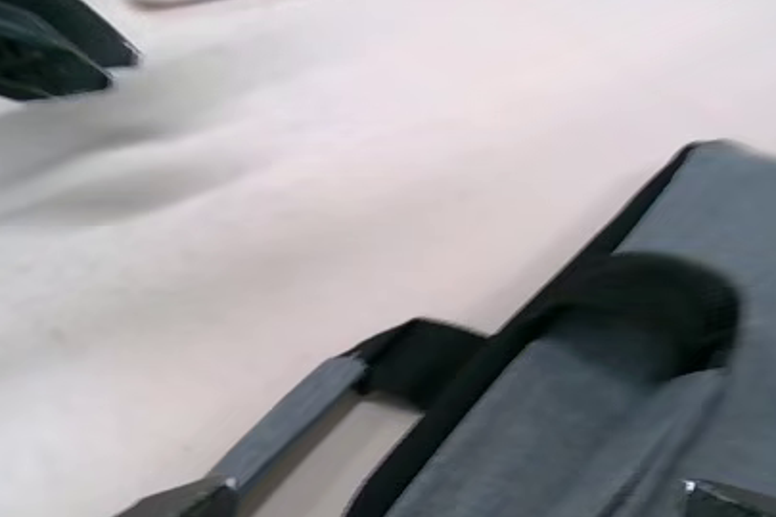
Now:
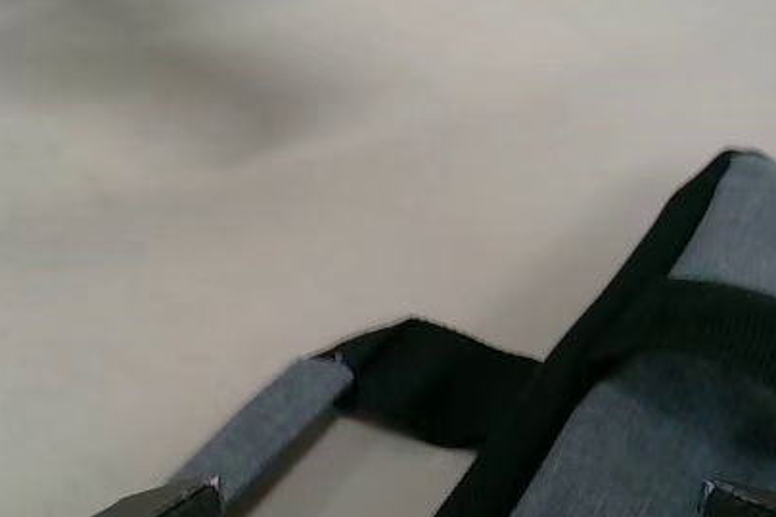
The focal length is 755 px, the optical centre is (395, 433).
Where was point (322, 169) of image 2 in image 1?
[356, 209]
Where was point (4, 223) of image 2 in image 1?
[118, 281]
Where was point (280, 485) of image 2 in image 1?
[310, 452]
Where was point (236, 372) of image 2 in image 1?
[281, 373]
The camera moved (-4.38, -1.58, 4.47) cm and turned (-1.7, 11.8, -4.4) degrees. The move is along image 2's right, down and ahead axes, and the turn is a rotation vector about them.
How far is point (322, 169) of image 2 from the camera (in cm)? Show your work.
In image 1: (356, 209)
Lens distortion: small
Corrected for the turn = (356, 209) rotated by (1.7, -11.8, 4.4) degrees = (214, 169)
Disparity in x = 214 - 322 = -108 px
Pixels from centre = 214 - 395 = -181 px
Depth = (focal length * move right - pixels from centre * move ahead) / disparity = (755 * (-4.38) - (-181) * 4.47) / (-108) = (-3306.9 - (-809.07)) / (-108) = -2497.83 / (-108) = 23.1 cm
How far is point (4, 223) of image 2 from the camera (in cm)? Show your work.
In image 1: (118, 281)
Lens distortion: small
Corrected for the turn = (118, 281) rotated by (1.7, -11.8, 4.4) degrees = (-63, 211)
Disparity in x = -63 - 4 = -67 px
Pixels from centre = -63 - 395 = -458 px
Depth = (focal length * move right - pixels from centre * move ahead) / disparity = (755 * (-4.38) - (-458) * 4.47) / (-67) = (-3306.9 - (-2047.26)) / (-67) = -1259.64 / (-67) = 18.8 cm
